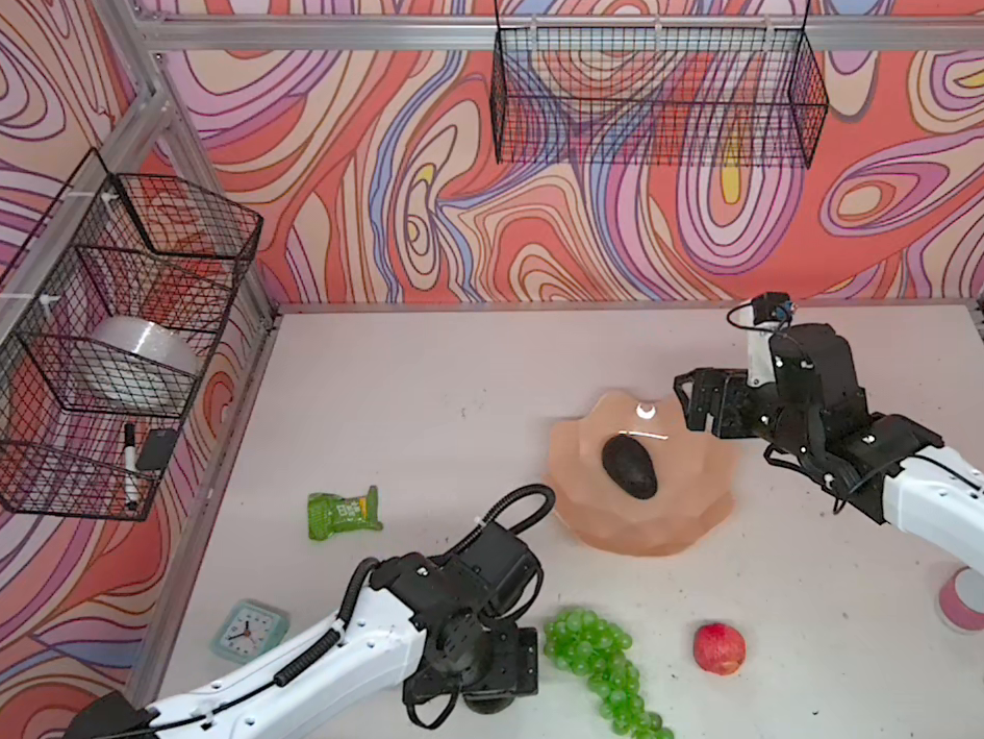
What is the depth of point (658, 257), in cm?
122.0
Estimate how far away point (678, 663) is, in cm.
87.5
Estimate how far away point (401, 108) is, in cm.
101.4
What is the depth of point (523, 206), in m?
1.141
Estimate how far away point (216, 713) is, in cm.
45.2
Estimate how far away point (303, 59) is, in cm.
96.2
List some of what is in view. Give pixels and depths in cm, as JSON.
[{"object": "side wire basket", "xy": [79, 376], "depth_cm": 72.6}, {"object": "silver tape roll", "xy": [122, 362], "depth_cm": 70.8}, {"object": "back wire basket", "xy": [703, 78], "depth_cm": 100.0}]
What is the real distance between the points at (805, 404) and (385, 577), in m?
0.368
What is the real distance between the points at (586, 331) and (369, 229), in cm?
37.8
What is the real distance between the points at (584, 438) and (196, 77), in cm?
67.9
